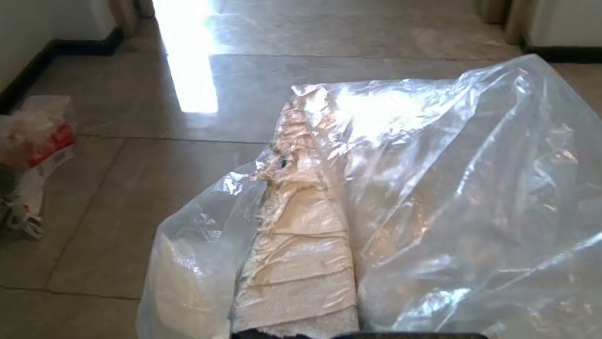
Q: Could you tell me how far apart the point at (28, 162) and the point at (161, 46) really are?
A: 22.8 inches.
Q: How far away does the point at (10, 61) sit from the point where this was shot?
A: 47.4 inches.
Q: Say the depth of the point at (66, 129).
A: 41.9 inches.
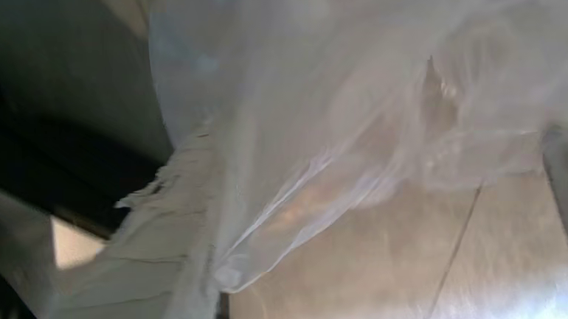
Q: Could you tell me how far apart the point at (439, 46) and the point at (422, 275) really are?
A: 14.6 inches.
Q: How far away does the point at (422, 275) sit from the point where this was shot?
A: 28.6 inches.
Q: Say the depth of the point at (459, 221).
A: 26.5 inches.
